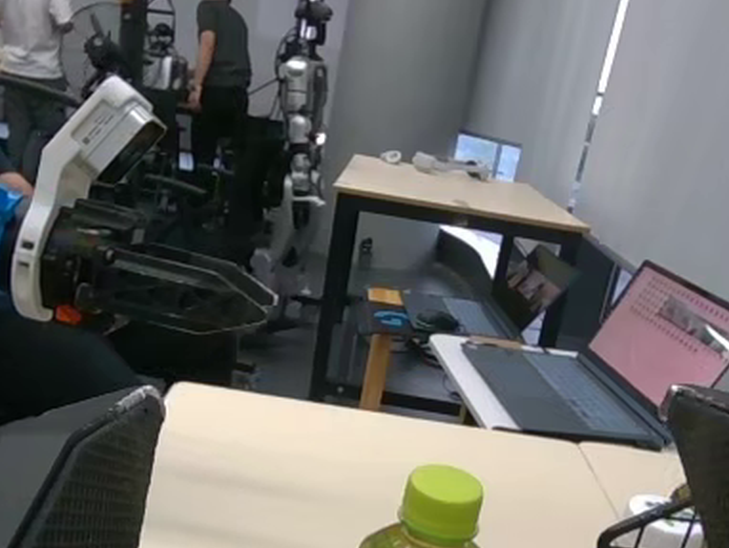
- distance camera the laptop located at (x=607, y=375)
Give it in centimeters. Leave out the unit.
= 124.3
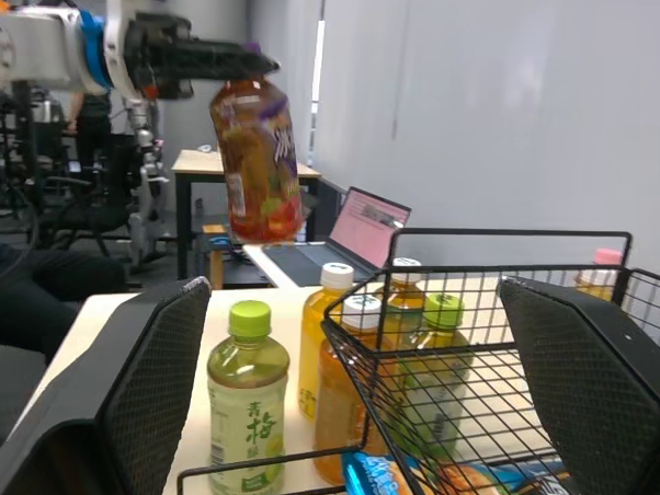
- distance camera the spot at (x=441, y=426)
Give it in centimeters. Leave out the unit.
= 34.1
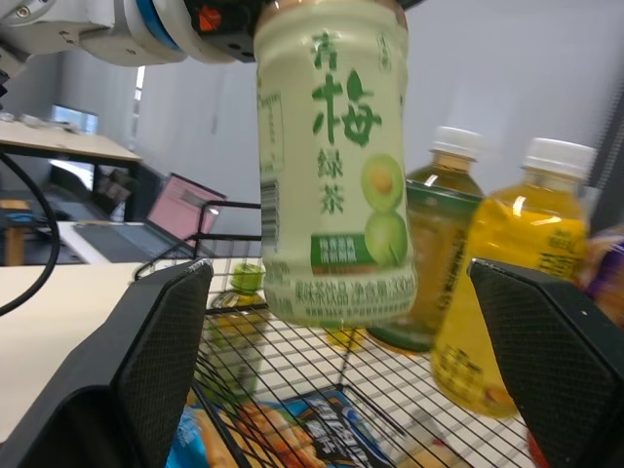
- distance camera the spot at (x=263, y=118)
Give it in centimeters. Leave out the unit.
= 13.6
